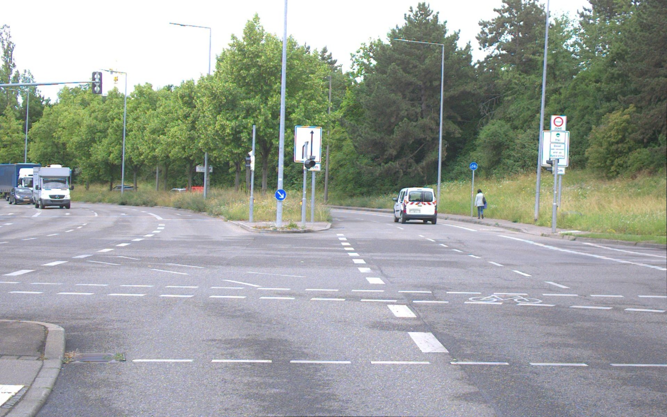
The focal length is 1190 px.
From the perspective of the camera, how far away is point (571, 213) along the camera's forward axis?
51.1 meters

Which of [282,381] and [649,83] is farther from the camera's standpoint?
[649,83]

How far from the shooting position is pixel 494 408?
834cm

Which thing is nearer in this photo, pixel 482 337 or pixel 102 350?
pixel 102 350

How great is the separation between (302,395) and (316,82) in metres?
54.3

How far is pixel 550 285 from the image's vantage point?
1975 cm

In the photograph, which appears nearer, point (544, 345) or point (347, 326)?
point (544, 345)

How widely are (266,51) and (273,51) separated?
0.39 m

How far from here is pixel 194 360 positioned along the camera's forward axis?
10377mm

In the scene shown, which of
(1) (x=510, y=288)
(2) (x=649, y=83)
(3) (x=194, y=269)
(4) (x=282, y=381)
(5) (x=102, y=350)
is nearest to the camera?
(4) (x=282, y=381)

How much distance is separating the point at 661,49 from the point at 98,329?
62.6 m

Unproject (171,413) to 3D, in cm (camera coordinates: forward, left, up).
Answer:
(807, 108, -141)

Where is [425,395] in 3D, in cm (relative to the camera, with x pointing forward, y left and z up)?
(879, -69, -140)

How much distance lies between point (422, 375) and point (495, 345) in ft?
6.75

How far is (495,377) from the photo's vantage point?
957 centimetres

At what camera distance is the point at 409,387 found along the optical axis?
9.20 metres

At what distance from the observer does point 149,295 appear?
53.8 ft

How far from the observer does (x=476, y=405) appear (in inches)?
334

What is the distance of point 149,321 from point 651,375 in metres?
5.72

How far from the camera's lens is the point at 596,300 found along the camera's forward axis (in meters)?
16.8

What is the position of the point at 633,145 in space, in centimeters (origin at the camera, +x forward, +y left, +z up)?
(7089, -1800, 349)

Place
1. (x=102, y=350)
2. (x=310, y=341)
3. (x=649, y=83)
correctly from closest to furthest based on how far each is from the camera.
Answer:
1. (x=102, y=350)
2. (x=310, y=341)
3. (x=649, y=83)

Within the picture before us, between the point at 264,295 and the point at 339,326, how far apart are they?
4012 millimetres
